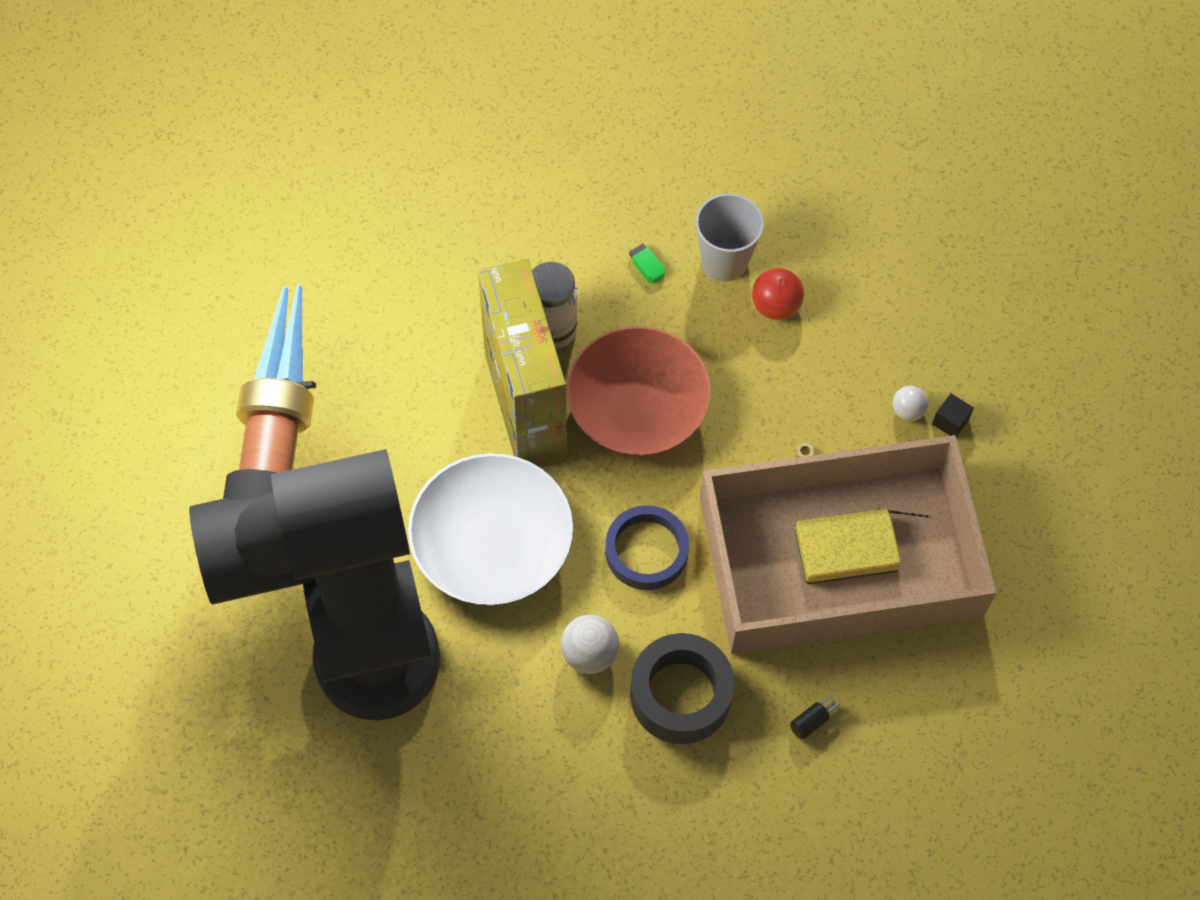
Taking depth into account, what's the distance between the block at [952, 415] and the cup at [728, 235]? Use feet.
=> Approx. 1.2 ft.
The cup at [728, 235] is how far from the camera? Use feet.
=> Approx. 8.5 ft.
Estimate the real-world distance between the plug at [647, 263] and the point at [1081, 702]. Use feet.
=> Approx. 2.5 ft.
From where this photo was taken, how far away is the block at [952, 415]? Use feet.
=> Approx. 8.0 ft.
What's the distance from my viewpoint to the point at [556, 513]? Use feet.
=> Approx. 7.9 ft.
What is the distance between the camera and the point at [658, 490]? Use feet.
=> Approx. 8.0 ft.
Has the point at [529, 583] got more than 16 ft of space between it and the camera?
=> No.
